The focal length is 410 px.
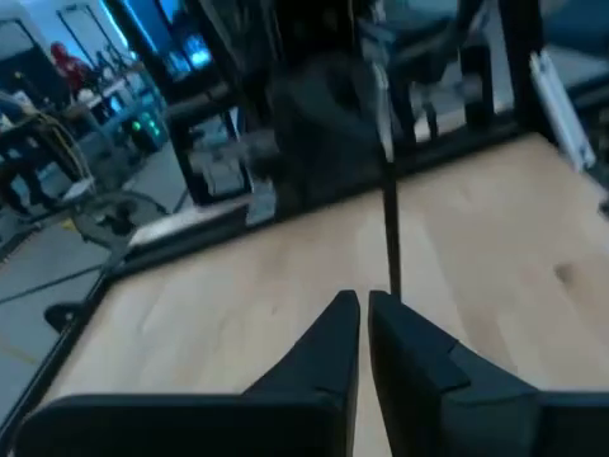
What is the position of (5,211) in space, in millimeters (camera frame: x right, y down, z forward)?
(-3193, -182, 4468)

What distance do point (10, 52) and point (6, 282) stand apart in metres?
2.364

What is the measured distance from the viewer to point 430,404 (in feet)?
0.199

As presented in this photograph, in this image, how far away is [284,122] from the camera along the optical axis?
217 millimetres

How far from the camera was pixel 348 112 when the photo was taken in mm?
216

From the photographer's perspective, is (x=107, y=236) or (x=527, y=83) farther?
(x=107, y=236)

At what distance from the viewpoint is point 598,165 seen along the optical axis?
46.4 centimetres

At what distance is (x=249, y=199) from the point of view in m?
0.733

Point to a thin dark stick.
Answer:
[391,202]

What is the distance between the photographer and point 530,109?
543 millimetres

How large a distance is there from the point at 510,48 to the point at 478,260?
287 mm

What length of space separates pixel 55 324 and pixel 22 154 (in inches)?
179.34

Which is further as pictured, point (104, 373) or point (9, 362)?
point (9, 362)

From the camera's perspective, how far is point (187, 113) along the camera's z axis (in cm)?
104.7

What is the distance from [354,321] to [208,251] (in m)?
0.629

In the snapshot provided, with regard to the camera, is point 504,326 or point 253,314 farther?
point 253,314

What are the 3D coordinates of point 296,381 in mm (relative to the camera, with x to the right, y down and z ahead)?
(-1, 22, 60)

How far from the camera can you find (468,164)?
1.881ft
